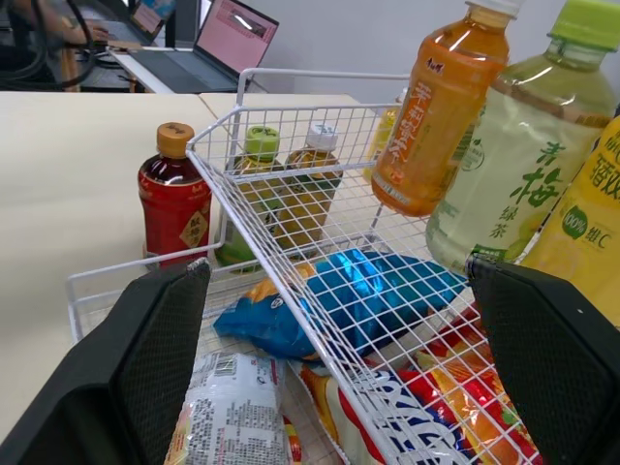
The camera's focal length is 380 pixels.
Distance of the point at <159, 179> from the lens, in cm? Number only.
30.1

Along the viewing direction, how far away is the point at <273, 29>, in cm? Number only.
111.3

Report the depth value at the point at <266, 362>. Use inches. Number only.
11.0

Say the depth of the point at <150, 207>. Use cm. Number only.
31.1

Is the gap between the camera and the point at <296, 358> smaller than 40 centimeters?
yes

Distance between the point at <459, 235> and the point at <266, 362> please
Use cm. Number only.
16.2

